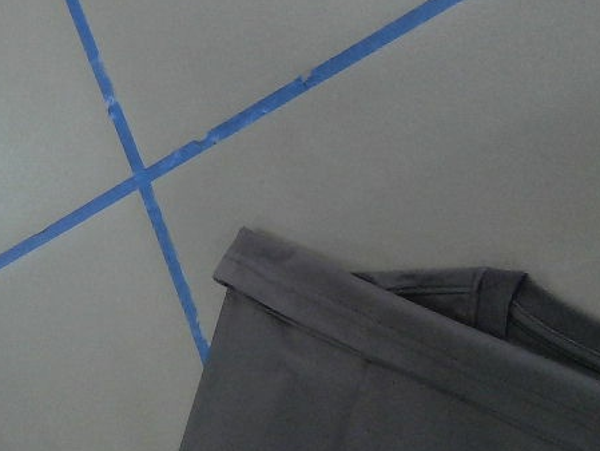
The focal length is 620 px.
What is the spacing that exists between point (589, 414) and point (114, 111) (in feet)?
1.131

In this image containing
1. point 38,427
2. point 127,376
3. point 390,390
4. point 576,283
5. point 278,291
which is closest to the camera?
point 576,283

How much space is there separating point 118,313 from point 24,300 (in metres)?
0.084

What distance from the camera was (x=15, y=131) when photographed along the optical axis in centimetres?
46.1

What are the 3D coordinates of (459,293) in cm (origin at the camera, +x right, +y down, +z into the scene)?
(8.6, 3.7, 33.4)

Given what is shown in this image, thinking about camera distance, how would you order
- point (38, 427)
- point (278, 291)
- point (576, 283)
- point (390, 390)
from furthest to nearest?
point (38, 427)
point (278, 291)
point (390, 390)
point (576, 283)

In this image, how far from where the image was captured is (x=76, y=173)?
1.437ft

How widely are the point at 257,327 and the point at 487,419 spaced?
0.467 ft

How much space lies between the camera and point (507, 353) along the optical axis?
323 mm

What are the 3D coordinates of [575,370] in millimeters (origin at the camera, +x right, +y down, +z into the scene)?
(140, 73, 312)

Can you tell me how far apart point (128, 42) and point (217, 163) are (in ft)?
0.366

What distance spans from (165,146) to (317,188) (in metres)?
0.112

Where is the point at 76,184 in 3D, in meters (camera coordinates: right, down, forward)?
(-0.157, -0.029, 0.438)

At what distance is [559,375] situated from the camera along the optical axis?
314mm

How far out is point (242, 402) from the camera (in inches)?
15.04

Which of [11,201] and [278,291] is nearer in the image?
[278,291]

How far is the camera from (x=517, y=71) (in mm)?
327

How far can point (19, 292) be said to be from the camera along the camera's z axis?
455mm

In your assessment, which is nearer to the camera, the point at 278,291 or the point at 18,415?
the point at 278,291

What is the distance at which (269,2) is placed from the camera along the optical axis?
1.252ft

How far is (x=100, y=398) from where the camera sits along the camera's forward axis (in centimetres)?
42.4

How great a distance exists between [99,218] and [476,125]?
0.258 meters

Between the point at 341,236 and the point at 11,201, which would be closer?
the point at 341,236
